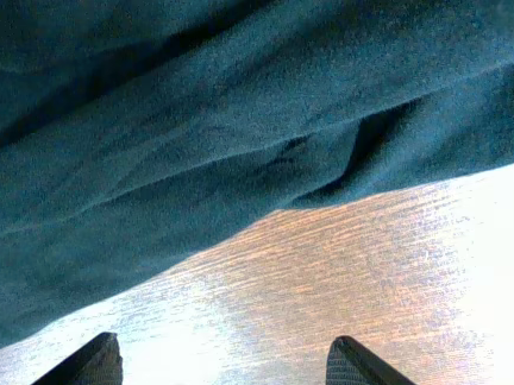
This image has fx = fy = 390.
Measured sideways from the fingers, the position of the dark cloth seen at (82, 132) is 6 centimetres left.
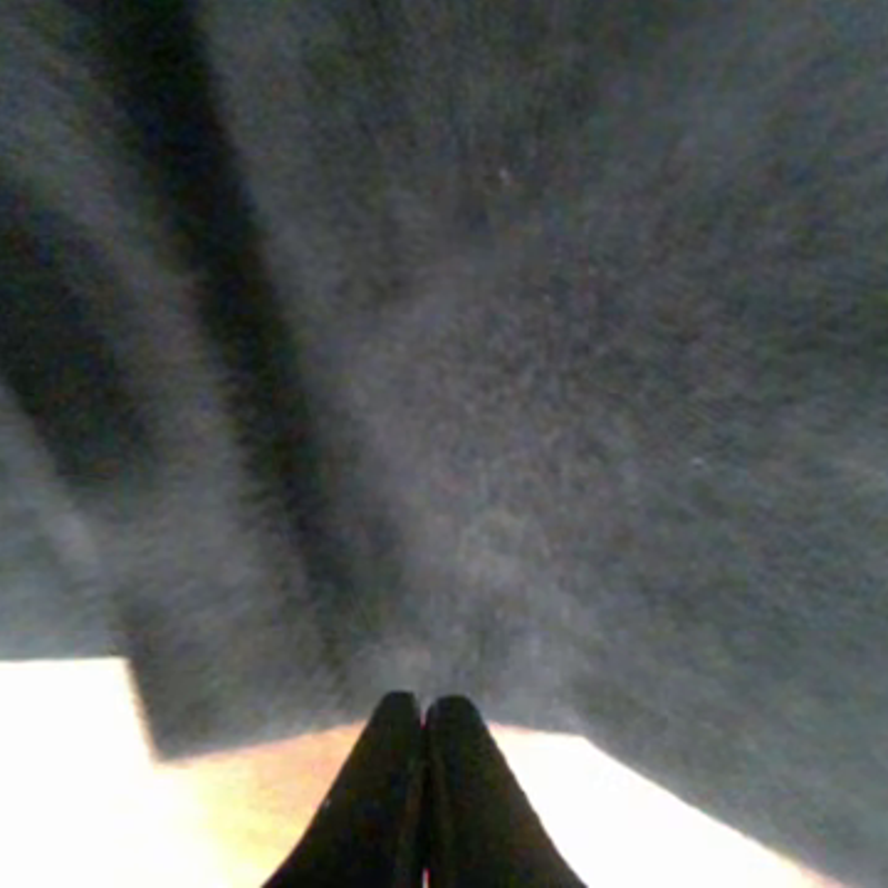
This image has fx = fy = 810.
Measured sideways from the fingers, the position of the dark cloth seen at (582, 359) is 2 centimetres right.
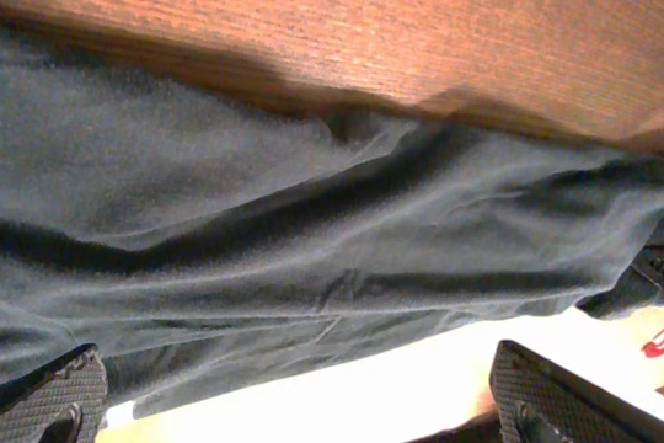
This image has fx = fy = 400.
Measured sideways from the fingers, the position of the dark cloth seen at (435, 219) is 8 centimetres right.
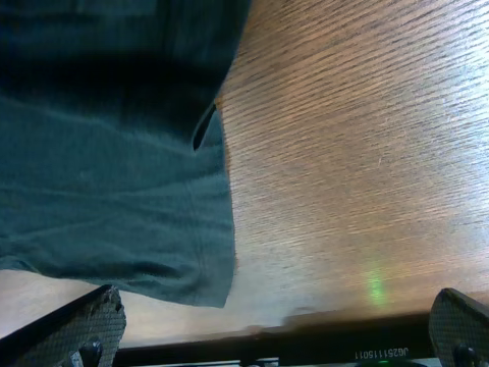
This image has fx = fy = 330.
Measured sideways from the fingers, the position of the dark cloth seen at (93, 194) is 11 centimetres left.
